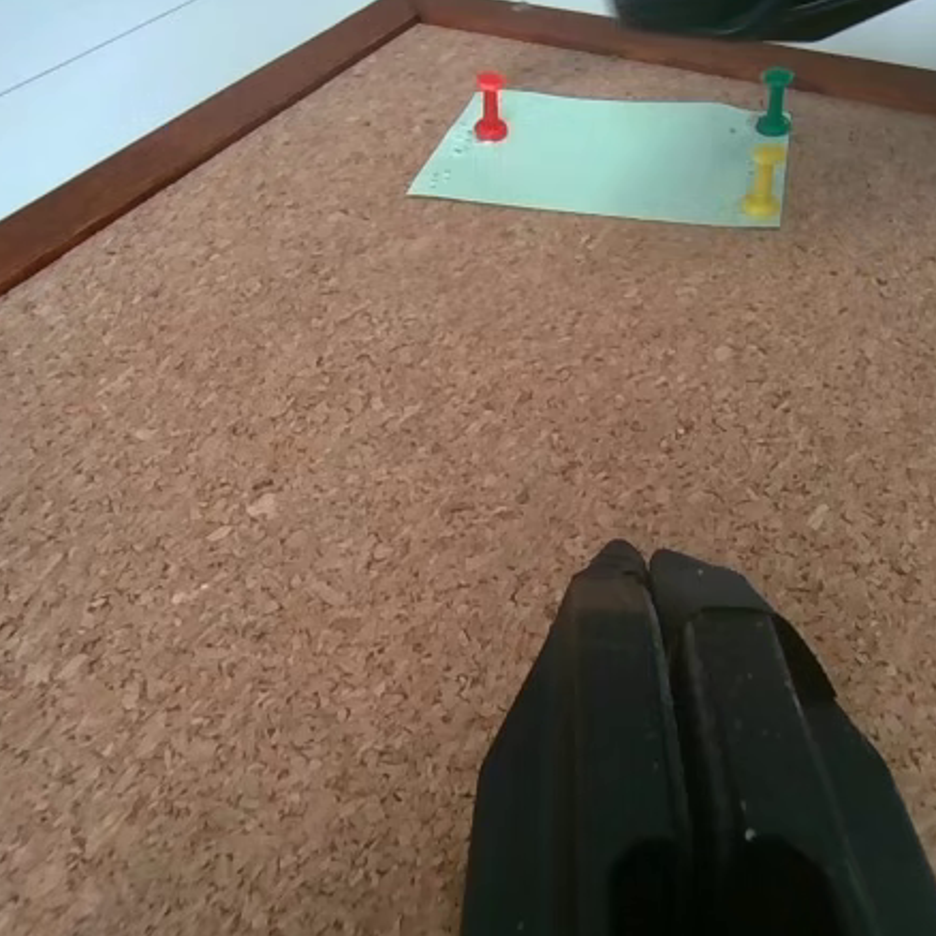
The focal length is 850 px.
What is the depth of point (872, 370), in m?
0.134
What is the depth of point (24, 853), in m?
0.088
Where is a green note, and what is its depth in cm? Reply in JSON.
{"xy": [614, 159], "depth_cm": 18.0}
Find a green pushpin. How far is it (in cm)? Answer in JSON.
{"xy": [772, 122], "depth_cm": 18.5}
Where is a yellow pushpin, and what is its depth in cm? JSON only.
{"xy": [761, 204], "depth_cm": 16.6}
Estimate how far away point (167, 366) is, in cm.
13.9
